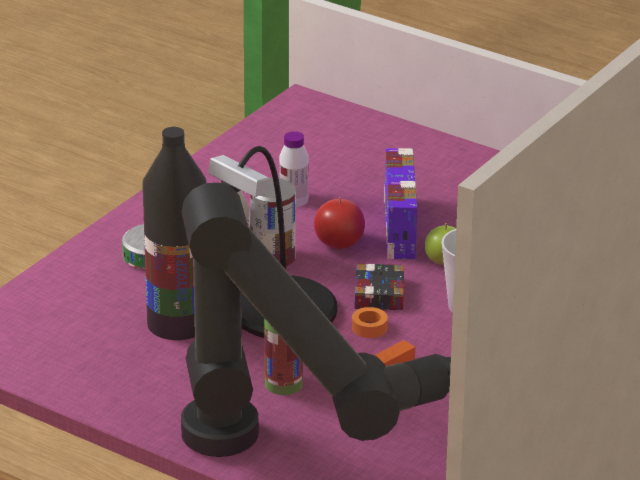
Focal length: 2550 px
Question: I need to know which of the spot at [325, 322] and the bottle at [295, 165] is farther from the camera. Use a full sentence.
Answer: Given the spot at [325, 322] and the bottle at [295, 165], the farther one from the lens is the bottle at [295, 165].

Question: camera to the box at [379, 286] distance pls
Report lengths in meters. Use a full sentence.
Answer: The box at [379, 286] has a depth from the camera of 3.65 metres.

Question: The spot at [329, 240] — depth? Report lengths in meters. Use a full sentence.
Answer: The z-distance from the camera to the spot at [329, 240] is 3.76 metres.

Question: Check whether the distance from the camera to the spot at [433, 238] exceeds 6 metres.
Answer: No.

